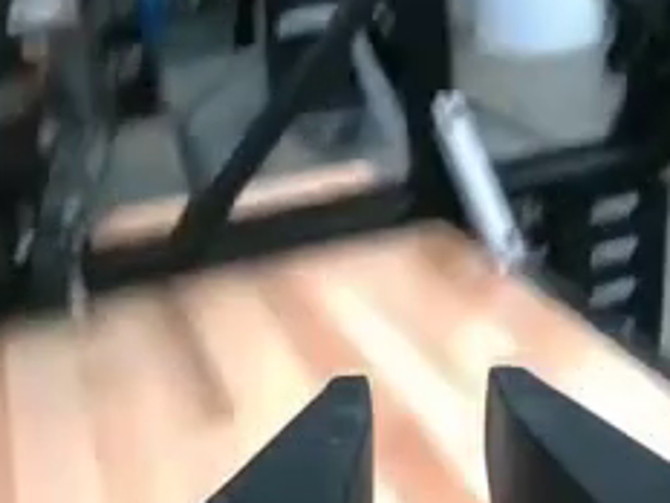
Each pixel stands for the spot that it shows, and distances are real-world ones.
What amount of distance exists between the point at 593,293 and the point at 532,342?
31.4 cm

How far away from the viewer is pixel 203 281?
766 millimetres

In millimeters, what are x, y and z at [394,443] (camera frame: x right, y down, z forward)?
(34, 109, 533)

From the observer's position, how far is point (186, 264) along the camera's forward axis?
781mm

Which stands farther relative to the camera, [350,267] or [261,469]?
[350,267]

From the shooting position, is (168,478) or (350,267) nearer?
(168,478)

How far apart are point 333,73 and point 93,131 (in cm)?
30.2

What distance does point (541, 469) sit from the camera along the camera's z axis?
82mm

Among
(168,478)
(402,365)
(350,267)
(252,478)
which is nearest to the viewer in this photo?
(252,478)

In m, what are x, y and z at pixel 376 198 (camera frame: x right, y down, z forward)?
(0.038, -0.049, 0.860)

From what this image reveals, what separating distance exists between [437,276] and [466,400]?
18.6cm

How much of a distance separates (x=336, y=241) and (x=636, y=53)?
33.4 cm

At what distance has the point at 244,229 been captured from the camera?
2.648ft

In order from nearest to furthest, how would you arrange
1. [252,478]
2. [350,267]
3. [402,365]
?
[252,478] → [402,365] → [350,267]

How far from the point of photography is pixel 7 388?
24.79 inches

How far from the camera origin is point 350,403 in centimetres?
9.7

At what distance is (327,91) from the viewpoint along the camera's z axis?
0.77m

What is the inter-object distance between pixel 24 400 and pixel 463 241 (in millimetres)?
380

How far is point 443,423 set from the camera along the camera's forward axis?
0.55 m

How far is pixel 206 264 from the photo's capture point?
2.588 ft

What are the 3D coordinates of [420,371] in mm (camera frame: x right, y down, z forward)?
(55, 77, 603)

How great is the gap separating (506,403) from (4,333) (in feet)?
2.18
